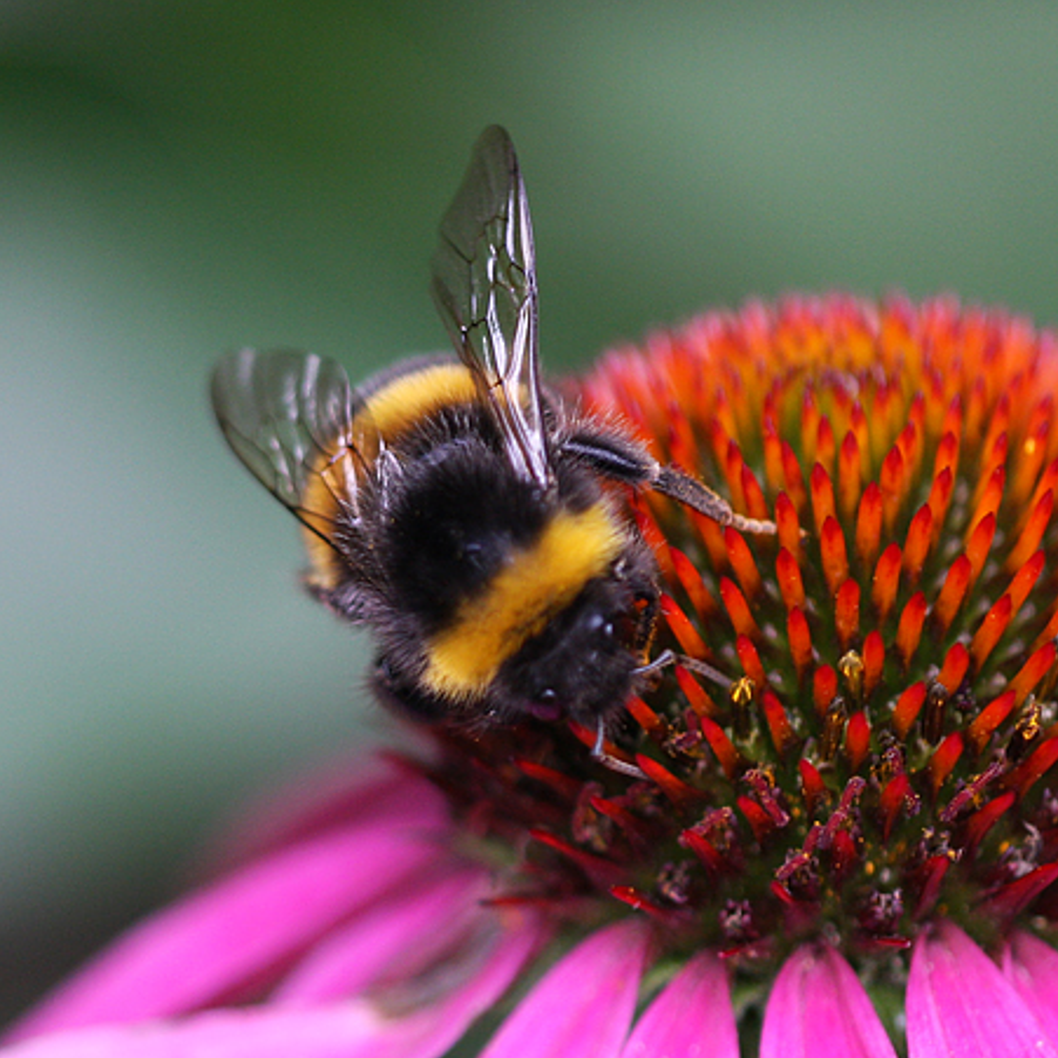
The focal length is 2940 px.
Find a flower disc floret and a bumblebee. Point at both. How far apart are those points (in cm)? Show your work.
Flower disc floret: pixel (894, 643), depth ~ 11.3 cm
Bumblebee: pixel (470, 493), depth ~ 10.9 cm
Difference in the image plane ~ 1.7 cm
Depth difference = 11.3 - 10.9 = 0.4 cm
Straight-line distance = sqrt(difference in the image plane**2 + depth difference**2) = sqrt(1.7**2 + 0.4**2) = 1.7 cm
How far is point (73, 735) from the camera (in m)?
0.159
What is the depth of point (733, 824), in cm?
10.9
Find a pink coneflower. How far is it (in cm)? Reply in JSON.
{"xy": [913, 1033], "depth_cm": 10.6}
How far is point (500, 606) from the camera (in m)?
0.108
